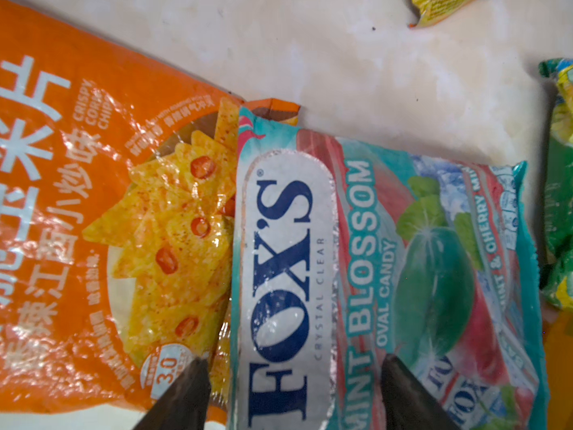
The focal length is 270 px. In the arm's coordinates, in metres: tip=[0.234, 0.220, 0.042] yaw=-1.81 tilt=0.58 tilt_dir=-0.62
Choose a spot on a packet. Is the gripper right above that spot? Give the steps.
Packet: at (386, 252)
Going straight down, the gripper lands at: (296, 374)
Gap right in the image ≈ 0.030 m
Gap up in the image ≈ 0.040 m
Image right, in the arm's axes = (cos(yaw), sin(yaw)) = (cos(-1.81), sin(-1.81)) = (-0.237, -0.972)
Image up, in the arm's axes = (-sin(yaw), cos(yaw)) = (0.972, -0.237)
Move = gap right * image right + gap up * image up = 0.030 * (-0.237, -0.972) + 0.040 * (0.972, -0.237) = (0.032, -0.039) m
Goal = tip + move = (0.234, 0.220) + (0.032, -0.039) = (0.266, 0.181) m
Distance to move = sqrt(0.032^2 + (-0.039)^2) = 0.050 m
Lined up (within 0.02 m)? 0.050 >= 0.02, so no
